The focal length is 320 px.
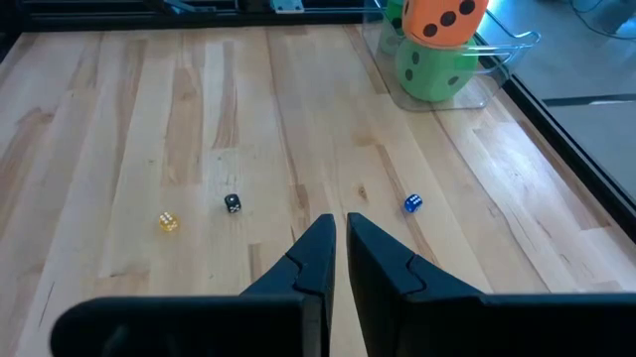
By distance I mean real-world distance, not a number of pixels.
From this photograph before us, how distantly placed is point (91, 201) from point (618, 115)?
2.577 meters

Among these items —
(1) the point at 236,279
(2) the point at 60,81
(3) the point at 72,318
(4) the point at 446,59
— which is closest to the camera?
(3) the point at 72,318

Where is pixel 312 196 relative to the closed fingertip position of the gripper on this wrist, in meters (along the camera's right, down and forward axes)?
(-0.015, 0.002, 0.241)

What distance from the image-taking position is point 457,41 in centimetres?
38.1

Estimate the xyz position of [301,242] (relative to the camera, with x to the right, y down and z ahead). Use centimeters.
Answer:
(-0.4, 1.6, 8.2)

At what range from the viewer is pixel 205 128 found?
401 millimetres

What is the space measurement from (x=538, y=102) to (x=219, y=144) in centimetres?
44.3

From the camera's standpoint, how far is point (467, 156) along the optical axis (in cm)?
40.5

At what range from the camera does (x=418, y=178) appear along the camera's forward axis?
37.7 centimetres

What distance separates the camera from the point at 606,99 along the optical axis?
1979 millimetres

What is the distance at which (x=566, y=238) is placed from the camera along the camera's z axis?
13.45 inches

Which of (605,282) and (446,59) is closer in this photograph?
(605,282)

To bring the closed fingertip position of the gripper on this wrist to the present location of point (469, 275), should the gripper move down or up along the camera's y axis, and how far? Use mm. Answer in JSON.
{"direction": "down", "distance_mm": 75}

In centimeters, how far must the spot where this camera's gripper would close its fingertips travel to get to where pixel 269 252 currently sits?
21.3

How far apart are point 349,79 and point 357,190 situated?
204mm

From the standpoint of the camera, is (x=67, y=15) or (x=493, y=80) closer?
(x=493, y=80)

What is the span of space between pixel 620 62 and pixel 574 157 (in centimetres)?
275.5

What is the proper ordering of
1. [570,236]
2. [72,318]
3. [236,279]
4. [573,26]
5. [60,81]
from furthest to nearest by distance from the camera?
[573,26] → [60,81] → [570,236] → [236,279] → [72,318]

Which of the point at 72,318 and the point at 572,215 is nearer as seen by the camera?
the point at 72,318

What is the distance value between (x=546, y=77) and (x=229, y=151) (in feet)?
7.889

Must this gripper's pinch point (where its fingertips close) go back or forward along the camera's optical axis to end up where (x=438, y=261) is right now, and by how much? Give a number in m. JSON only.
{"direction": "forward", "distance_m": 0.206}

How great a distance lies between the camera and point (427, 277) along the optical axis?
2.54 inches

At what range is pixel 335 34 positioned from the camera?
0.564 m

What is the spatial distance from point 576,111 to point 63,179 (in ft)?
7.836

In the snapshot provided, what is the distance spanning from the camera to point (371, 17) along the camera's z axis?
1.859 feet

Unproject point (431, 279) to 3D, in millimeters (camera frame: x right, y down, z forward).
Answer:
(23, 20, 64)

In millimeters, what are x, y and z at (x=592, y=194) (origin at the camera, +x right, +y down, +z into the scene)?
(328, 21, 381)
